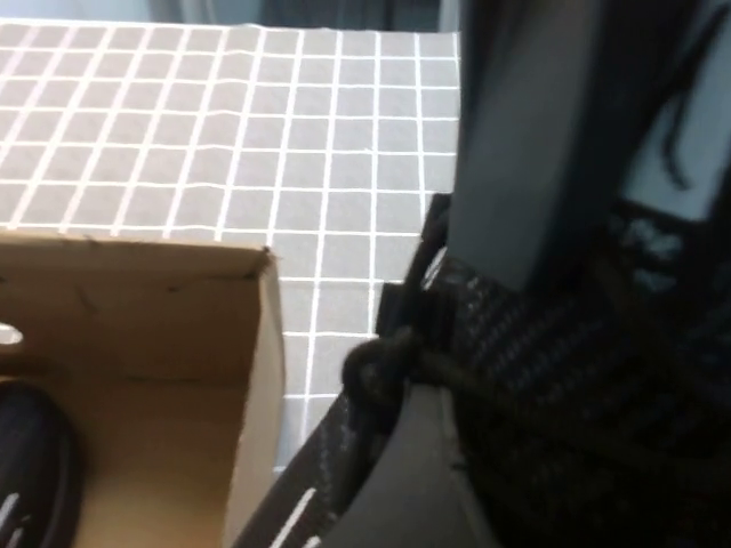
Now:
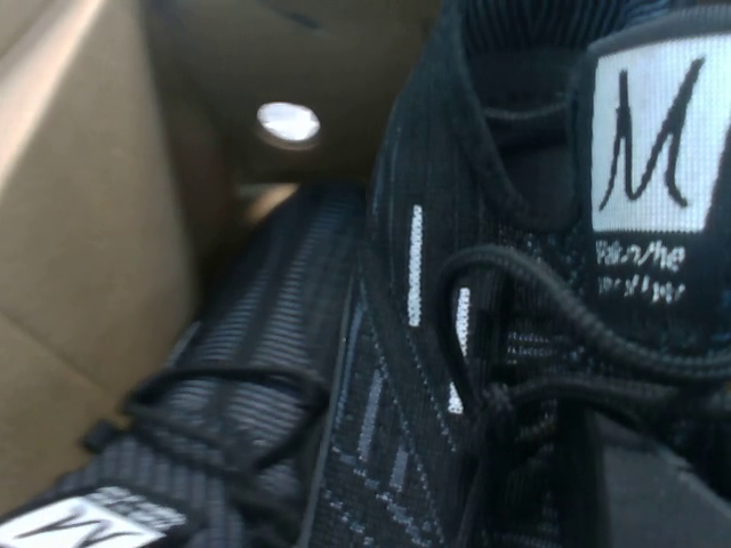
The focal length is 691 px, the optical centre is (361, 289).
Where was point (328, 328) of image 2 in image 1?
out of view
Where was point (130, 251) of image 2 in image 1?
out of view
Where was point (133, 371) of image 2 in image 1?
out of view
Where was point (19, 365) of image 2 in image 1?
out of view
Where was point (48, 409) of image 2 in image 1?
out of view
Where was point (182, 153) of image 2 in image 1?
out of view
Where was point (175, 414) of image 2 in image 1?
out of view
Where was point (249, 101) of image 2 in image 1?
out of view
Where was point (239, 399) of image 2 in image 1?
out of view
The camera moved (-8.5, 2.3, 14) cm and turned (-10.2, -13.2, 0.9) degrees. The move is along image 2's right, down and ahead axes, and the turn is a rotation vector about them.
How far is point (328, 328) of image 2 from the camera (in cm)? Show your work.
Same point in image 1: out of view, so can't triangulate
Depth ≈ 22.6 cm
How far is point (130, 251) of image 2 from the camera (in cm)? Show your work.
Same point in image 1: out of view, so can't triangulate
Depth ≈ 25.3 cm
